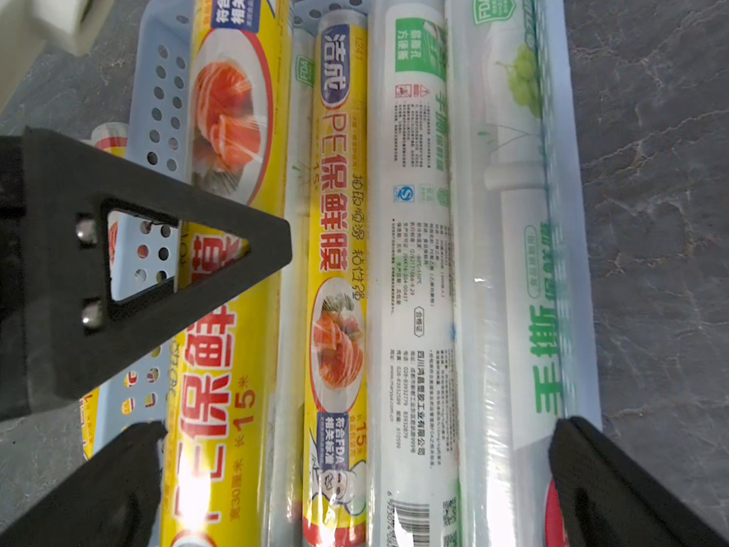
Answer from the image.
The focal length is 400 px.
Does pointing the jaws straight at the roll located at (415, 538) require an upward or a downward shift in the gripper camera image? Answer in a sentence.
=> Pointing the TCP at the roll located at (415, 538) means moving it in the image down.
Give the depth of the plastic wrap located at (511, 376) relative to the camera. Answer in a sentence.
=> In this image, the depth of the plastic wrap located at (511, 376) is roughly 18.3 cm.
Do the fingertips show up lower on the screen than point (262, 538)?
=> No.
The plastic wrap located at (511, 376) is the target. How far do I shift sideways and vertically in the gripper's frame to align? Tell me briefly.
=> You'd move 7.1 cm to the right and 5.1 cm down.
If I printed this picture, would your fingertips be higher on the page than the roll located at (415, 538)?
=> Yes.
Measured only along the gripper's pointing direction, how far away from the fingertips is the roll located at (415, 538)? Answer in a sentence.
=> Depth-wise, along the approach, the roll located at (415, 538) lies in front of the fingers by 4.5 cm.
